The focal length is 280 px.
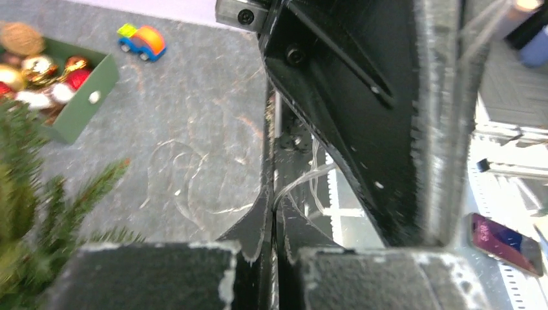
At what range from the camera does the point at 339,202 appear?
1.830ft

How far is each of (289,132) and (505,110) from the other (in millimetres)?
1774

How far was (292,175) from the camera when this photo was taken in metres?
0.567

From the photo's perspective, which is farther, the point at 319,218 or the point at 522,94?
the point at 522,94

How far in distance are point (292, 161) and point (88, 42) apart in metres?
0.533

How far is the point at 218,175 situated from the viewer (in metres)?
0.538

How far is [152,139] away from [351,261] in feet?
1.890

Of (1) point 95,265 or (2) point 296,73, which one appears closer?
(1) point 95,265

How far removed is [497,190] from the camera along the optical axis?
0.661m

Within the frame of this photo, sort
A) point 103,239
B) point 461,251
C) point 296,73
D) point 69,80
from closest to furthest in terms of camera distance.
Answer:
1. point 296,73
2. point 103,239
3. point 69,80
4. point 461,251

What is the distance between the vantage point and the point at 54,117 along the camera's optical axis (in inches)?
19.20

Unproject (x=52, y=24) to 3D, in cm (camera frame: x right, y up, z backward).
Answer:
(-51.5, 29.9, -63.0)

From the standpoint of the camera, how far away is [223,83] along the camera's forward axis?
2.122 feet

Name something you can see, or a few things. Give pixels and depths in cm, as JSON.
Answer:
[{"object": "green tray", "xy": [81, 110], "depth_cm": 50.6}]

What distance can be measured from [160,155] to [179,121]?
3.38 inches

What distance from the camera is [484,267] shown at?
1.849 feet

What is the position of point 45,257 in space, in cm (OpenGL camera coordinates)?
(-19.3, -8.4, -22.9)

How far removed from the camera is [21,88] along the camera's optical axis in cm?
50.5
